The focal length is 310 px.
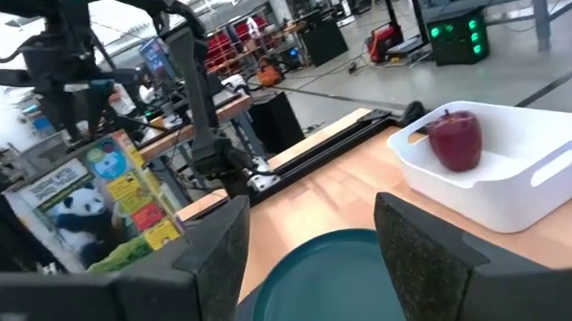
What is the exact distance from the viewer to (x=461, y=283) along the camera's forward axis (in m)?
0.064

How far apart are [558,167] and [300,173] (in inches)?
16.81

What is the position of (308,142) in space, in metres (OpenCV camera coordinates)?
(0.059, -0.048, 0.822)

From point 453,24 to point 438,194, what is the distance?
129.29 inches

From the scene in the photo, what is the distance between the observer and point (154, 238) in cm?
53.9

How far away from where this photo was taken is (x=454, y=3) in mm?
3223

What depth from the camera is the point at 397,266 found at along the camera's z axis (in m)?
0.090

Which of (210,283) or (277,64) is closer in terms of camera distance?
(210,283)

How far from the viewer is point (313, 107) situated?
4.057m

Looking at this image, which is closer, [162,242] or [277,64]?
[162,242]

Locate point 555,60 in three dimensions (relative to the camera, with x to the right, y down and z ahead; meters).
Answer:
(2.045, -0.758, 2.385)

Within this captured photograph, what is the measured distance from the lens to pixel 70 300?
0.034 meters

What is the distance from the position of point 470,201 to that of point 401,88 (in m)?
3.215

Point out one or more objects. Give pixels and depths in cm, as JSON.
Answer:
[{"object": "red fruit", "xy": [457, 140], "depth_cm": 43.4}]

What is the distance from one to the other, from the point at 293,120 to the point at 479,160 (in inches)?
105.44

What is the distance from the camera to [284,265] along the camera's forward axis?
415 millimetres

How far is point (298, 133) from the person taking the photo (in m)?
3.153

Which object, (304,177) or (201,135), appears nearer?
(201,135)
